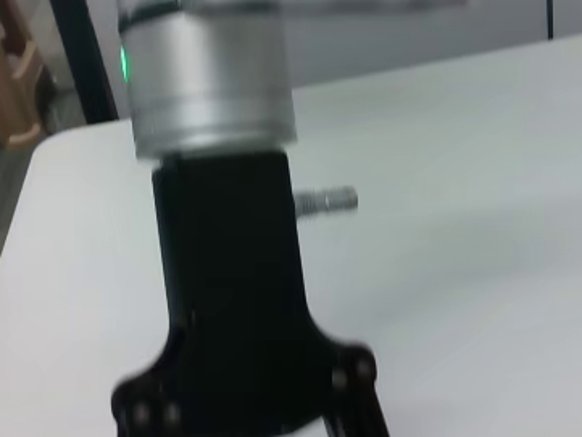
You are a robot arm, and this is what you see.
- nearest to cam (the spot at (10, 197)|the spot at (542, 328)): the spot at (542, 328)
- closer to camera (the spot at (255, 376) vs the spot at (429, 315)): the spot at (255, 376)
- estimated depth of the spot at (445, 253): 0.52m
- the spot at (171, 389) range from camera: 0.29m
- Euclidean distance the spot at (542, 328) to the spot at (445, 253): 0.08m
- the spot at (79, 220) depth value: 0.62m
- Distance (the spot at (429, 315), the spot at (171, 389)): 0.22m
